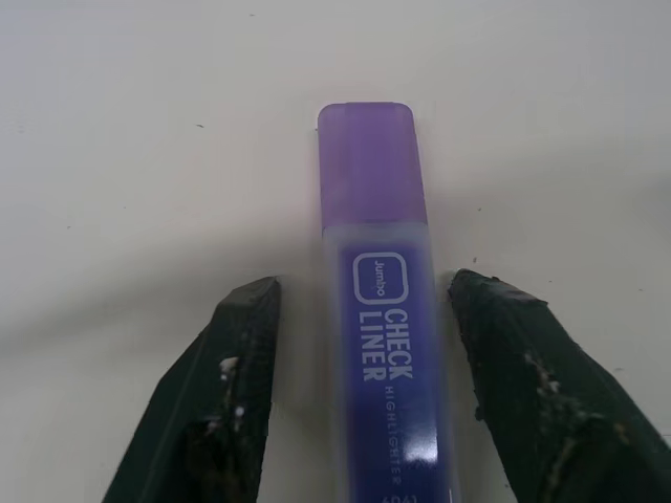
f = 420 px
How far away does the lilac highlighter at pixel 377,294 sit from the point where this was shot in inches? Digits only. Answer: 3.6
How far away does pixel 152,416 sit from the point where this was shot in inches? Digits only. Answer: 2.4
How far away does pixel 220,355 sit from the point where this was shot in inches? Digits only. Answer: 2.7
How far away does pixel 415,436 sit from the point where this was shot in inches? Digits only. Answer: 3.2
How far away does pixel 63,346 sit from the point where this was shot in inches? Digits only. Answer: 4.0
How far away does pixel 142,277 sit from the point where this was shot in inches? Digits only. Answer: 4.3
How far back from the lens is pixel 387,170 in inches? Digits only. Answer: 4.0
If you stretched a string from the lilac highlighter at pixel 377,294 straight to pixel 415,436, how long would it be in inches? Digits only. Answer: 1.2
